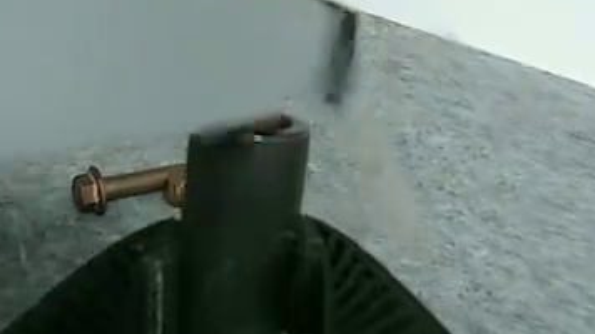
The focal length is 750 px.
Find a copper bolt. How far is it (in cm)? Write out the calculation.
Location: (92, 189)
Opposite edges: (72, 190), (164, 190)
Apparent span = 164 − 72 = 92 px
Physical span ≈ 3.9 cm
Distance = focal length × physical span ÷ apparent span = 750 × 3.9 ÷ 92 = 31.8 cm
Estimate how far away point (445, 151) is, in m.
0.372
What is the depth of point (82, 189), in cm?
30.1
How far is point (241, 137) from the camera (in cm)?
10.8
